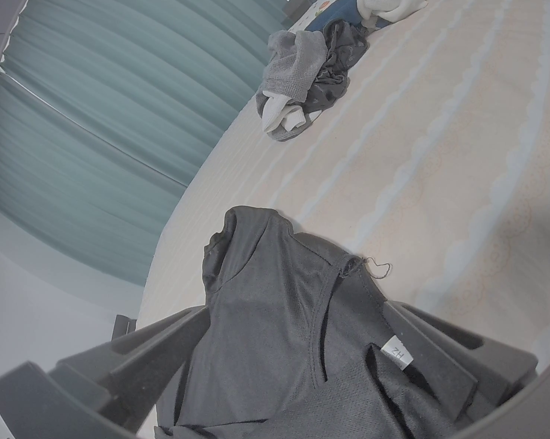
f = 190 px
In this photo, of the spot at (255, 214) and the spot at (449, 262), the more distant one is the spot at (255, 214).
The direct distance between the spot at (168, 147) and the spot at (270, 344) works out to 63 in.
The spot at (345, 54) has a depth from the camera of 11 in.
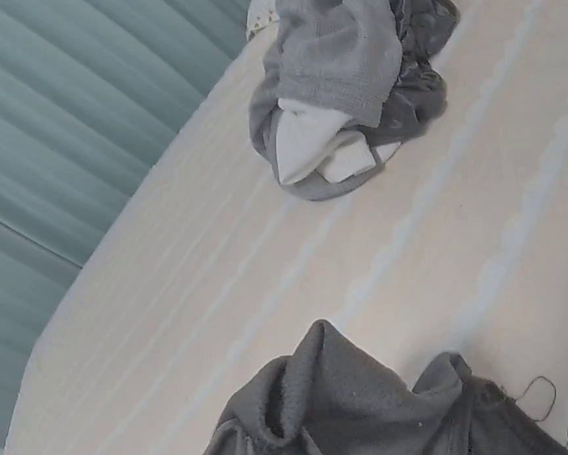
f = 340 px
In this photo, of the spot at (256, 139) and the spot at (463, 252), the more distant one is the spot at (256, 139).
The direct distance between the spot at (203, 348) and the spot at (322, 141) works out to 10 in.
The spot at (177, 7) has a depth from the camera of 46 in.
